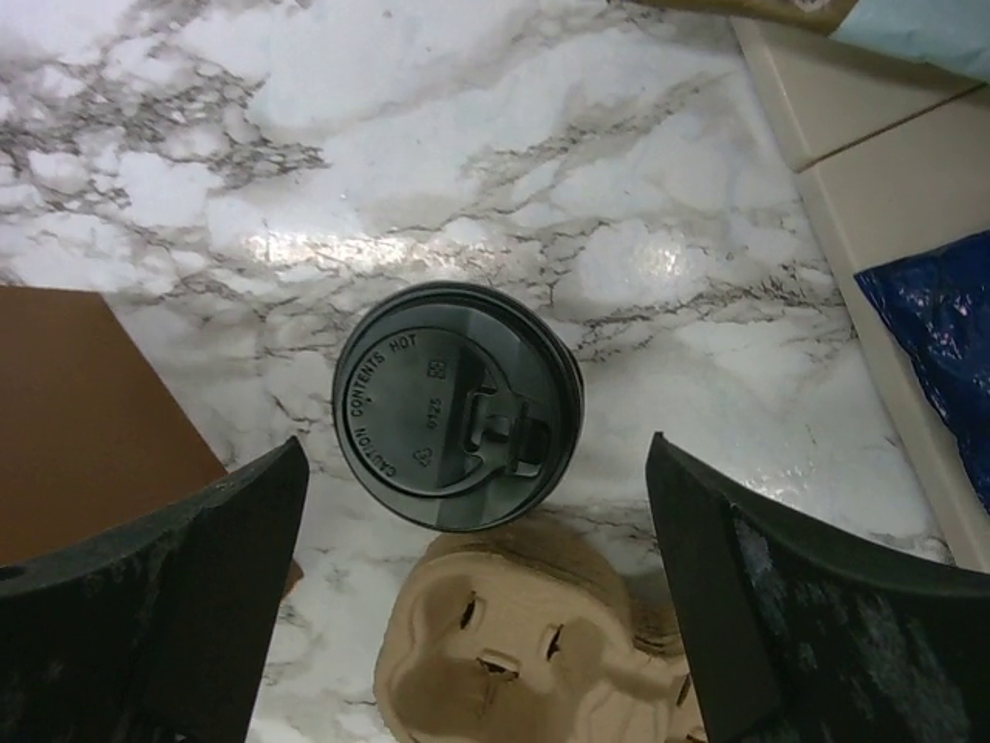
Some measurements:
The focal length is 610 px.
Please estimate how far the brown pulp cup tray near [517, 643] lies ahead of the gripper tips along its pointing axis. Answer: roughly 10 mm
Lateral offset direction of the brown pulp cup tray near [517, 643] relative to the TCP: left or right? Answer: right
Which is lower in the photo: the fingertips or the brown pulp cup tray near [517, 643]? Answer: the brown pulp cup tray near [517, 643]
